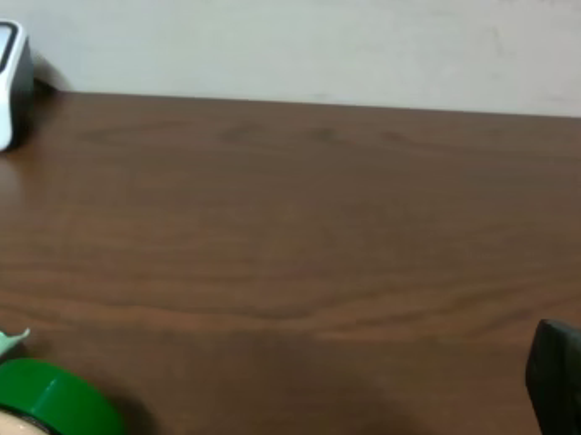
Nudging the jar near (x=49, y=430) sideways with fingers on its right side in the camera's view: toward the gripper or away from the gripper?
Away from the gripper.
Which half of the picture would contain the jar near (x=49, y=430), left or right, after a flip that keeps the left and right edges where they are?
Left.
